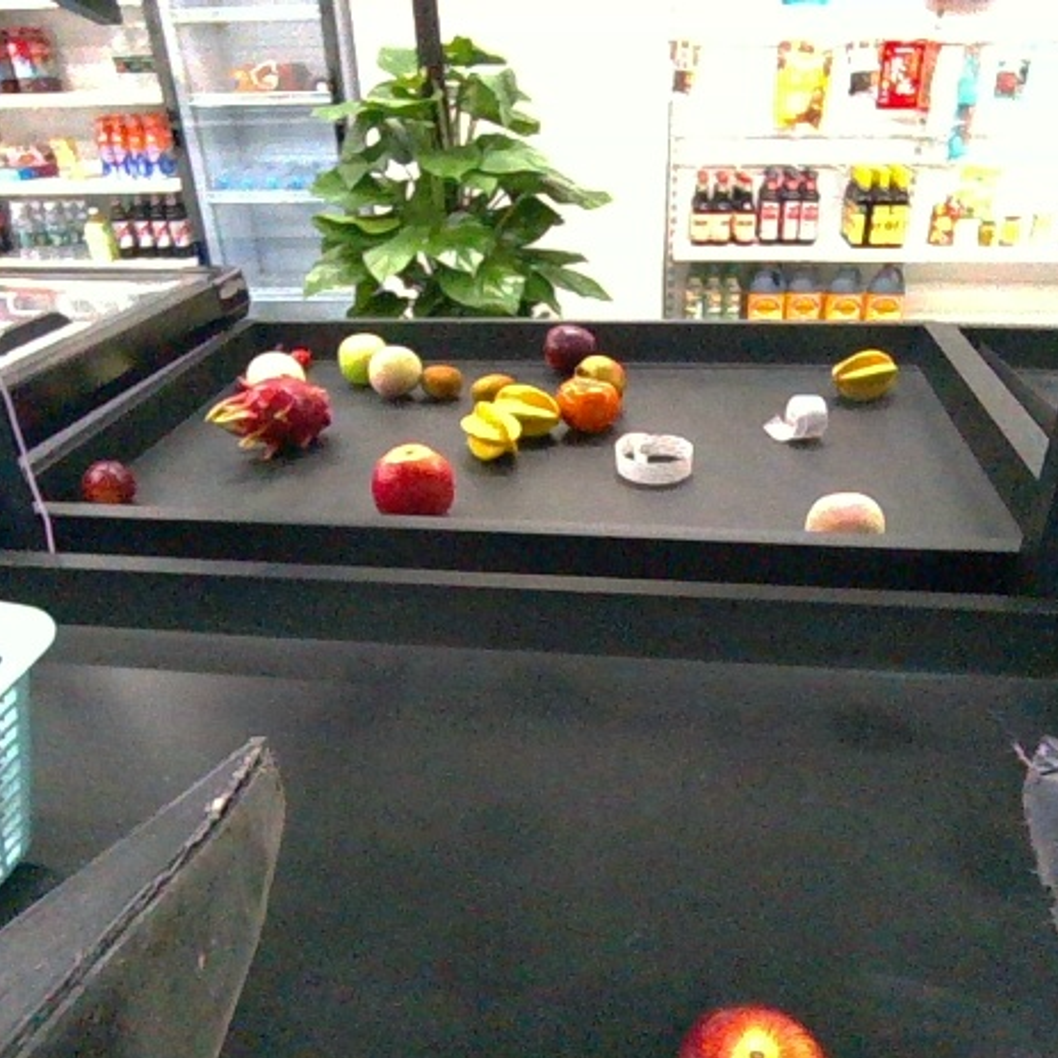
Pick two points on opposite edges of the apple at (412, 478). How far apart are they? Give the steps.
Actual size ≈ 9.1 cm
Edges: (372, 478), (452, 478)
Size in the image = 452 - 372 = 80 px
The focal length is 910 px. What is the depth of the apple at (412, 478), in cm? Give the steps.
Distance from the camera = focal length * actual size / size in the image = 910 * 9.1 / 80 = 103.5 cm
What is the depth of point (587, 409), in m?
1.259
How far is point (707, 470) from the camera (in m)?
1.141
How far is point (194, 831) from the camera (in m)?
0.081
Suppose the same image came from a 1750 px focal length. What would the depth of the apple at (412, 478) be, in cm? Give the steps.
Distance from the camera = focal length * actual size / size in the image = 1750 * 9.1 / 80 = 199.1 cm
